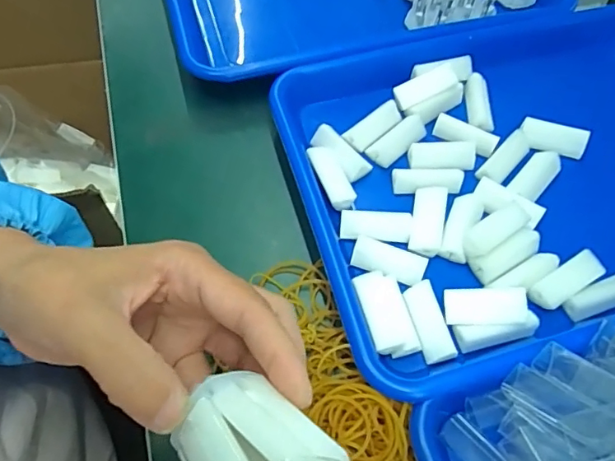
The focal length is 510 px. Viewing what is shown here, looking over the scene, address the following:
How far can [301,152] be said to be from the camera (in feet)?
1.148

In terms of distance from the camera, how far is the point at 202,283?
0.682ft

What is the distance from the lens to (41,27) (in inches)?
24.30

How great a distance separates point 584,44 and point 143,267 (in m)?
0.399

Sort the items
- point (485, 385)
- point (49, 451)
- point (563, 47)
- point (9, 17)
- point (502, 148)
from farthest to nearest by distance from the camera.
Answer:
point (9, 17)
point (563, 47)
point (502, 148)
point (49, 451)
point (485, 385)

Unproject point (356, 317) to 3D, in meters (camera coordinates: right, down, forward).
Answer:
(0.028, 0.049, 0.289)

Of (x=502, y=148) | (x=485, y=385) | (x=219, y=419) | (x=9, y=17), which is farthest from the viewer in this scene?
(x=9, y=17)

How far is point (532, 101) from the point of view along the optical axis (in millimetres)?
425

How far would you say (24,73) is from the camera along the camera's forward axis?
2.386ft

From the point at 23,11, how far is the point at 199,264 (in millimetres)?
553

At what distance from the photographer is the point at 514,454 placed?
258 millimetres

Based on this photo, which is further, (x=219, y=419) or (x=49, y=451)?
(x=49, y=451)

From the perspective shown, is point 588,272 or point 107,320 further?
point 588,272

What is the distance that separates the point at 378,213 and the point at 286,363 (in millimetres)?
166

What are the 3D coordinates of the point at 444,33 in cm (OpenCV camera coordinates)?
(10.7, -15.3, 39.4)

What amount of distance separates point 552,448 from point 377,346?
3.96 inches

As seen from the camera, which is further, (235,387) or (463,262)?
(463,262)

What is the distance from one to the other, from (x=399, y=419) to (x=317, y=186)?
0.497 feet

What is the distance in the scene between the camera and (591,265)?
312 millimetres

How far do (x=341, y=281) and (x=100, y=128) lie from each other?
2.058 ft

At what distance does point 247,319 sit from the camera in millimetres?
197

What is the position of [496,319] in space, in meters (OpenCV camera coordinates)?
(0.109, 0.051, 0.291)

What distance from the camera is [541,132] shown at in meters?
0.365
